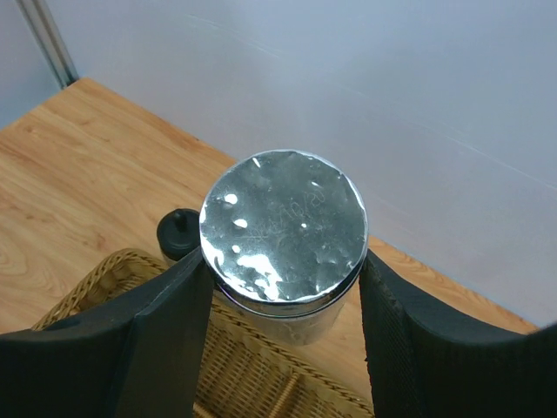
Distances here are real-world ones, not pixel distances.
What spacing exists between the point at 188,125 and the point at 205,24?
8.53 inches

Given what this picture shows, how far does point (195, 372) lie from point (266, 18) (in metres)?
0.403

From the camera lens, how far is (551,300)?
480 millimetres

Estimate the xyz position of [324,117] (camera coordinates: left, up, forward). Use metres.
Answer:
(-0.059, 0.118, 0.476)

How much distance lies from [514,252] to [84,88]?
771 mm

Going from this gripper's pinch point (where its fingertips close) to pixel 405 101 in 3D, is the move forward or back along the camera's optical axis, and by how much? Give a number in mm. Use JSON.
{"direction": "forward", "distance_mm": 246}

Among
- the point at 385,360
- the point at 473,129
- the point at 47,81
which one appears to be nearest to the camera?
the point at 385,360

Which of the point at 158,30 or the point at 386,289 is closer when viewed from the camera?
the point at 386,289

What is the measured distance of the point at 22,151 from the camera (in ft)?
2.075

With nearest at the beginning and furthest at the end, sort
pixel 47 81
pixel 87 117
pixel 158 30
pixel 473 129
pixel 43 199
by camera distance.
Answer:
pixel 473 129, pixel 158 30, pixel 43 199, pixel 87 117, pixel 47 81

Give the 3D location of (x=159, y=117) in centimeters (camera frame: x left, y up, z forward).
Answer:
(21.6, 16.8, 69.5)

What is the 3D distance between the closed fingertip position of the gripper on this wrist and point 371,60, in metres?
0.307

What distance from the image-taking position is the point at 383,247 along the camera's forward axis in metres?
0.584

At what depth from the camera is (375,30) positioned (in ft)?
1.177

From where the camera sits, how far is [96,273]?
0.467 m

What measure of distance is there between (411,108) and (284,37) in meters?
0.164

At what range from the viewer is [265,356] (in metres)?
0.464

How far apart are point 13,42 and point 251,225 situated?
74.0cm

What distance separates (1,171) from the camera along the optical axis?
0.609 m

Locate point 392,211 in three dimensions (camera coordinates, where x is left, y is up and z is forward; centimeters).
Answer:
(-16.4, -0.3, 53.0)

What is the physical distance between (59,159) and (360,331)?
1.795 ft

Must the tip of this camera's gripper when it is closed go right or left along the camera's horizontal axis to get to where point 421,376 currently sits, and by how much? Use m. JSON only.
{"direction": "right", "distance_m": 0.022}

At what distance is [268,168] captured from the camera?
0.131 m

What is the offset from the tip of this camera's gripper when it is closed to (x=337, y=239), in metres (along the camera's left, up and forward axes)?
(-0.016, 0.009, -0.031)

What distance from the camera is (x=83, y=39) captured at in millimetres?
653

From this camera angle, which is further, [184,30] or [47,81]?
[47,81]
